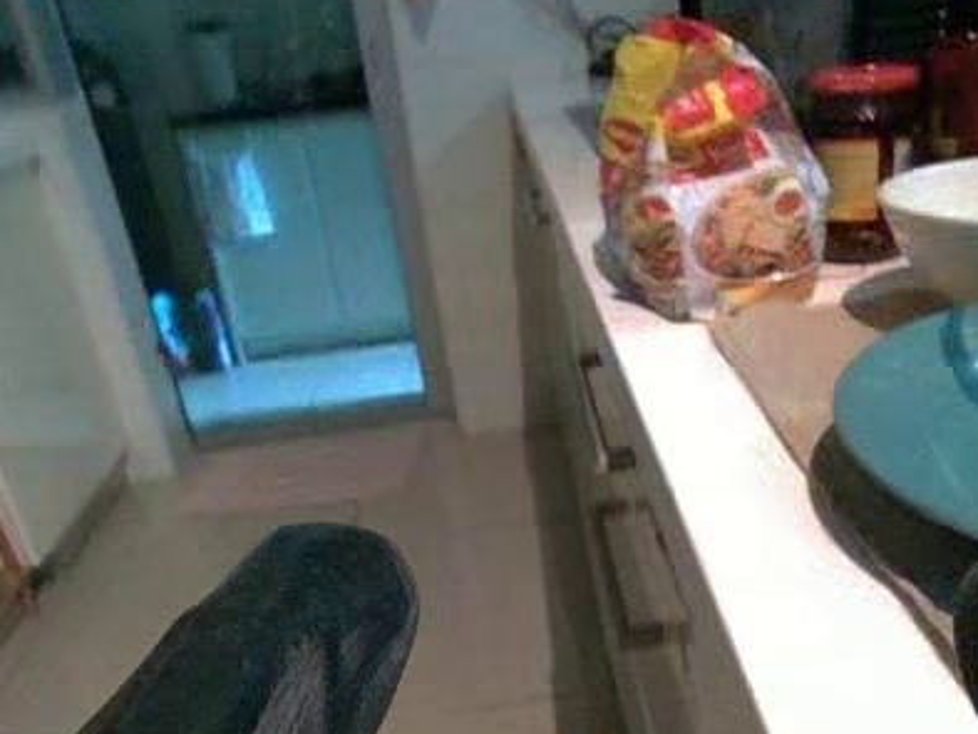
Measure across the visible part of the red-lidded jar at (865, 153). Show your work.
Real size: about 10.5 cm
Endpoints: (865, 65), (865, 261)
Size in the image = 261 - 65 = 196 px
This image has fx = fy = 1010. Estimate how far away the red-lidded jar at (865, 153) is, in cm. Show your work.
Depth = focal length * real size / size in the image = 1010 * 10.5 / 196 = 54.1 cm
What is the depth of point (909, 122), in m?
0.549
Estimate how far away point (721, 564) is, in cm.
31.1
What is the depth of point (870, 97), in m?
0.545
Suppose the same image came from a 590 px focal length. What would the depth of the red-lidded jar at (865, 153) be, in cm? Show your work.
Depth = focal length * real size / size in the image = 590 * 10.5 / 196 = 31.6 cm
